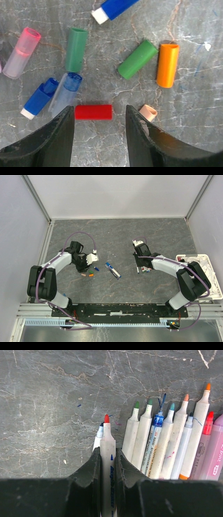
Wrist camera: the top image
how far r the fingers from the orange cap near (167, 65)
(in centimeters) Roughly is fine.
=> I estimate 6 cm.
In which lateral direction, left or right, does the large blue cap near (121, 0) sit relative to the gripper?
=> Right.
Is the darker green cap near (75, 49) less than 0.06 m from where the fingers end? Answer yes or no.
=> Yes
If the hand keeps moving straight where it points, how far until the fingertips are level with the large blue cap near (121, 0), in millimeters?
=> About 37 mm along the axis.
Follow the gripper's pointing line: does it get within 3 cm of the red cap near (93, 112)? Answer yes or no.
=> Yes
